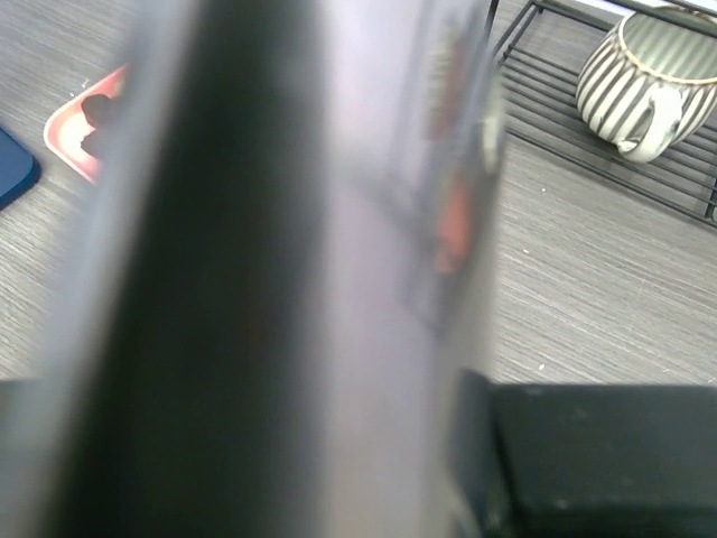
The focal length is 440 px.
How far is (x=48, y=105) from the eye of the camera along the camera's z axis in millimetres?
410

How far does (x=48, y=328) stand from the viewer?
1.007 feet

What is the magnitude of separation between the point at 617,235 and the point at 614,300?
59 millimetres

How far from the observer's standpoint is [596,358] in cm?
30.4

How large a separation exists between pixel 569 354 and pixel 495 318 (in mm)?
55

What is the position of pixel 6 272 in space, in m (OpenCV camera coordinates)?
(-0.271, 0.003, 0.332)

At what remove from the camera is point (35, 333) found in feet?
1.022

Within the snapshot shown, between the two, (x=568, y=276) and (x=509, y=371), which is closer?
(x=509, y=371)

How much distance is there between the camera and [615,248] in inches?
13.48

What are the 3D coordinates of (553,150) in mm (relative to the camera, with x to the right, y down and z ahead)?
(168, -102, 378)

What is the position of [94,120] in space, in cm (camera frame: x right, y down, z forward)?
(-23.6, -13.1, 38.6)

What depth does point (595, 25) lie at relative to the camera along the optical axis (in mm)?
456

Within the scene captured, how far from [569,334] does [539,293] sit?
3.6cm

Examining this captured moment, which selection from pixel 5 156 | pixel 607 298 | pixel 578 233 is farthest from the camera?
pixel 5 156

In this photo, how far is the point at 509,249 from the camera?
1.121 feet

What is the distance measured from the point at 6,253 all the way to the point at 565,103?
1.619 ft

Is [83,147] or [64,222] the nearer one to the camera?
[64,222]

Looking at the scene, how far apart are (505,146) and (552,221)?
83mm

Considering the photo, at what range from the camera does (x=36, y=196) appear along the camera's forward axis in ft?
1.193

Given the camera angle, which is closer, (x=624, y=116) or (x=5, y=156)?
(x=624, y=116)

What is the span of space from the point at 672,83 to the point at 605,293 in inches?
5.96

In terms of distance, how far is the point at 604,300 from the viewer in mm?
323

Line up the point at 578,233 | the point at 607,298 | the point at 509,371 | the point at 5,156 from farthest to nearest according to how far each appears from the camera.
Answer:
the point at 5,156 > the point at 578,233 > the point at 607,298 > the point at 509,371
